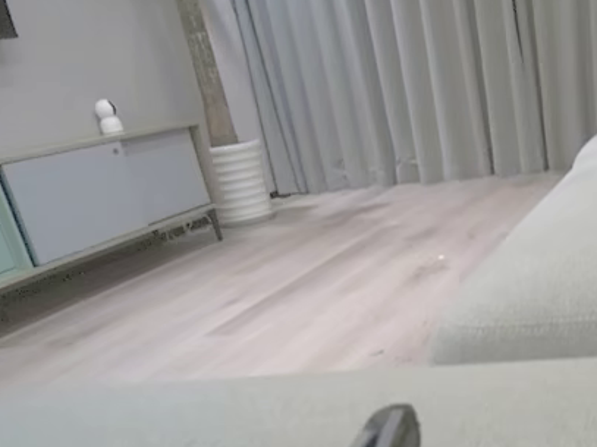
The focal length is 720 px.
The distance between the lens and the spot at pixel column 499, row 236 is 8.3 feet.
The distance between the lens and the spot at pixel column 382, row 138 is 14.1 feet.
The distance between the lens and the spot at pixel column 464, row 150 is 13.3 feet.
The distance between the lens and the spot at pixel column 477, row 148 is 13.2 feet.
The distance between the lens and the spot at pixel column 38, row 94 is 10.9 feet.
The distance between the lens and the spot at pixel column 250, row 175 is 12.6 feet.
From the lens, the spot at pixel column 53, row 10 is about 11.3 feet away.
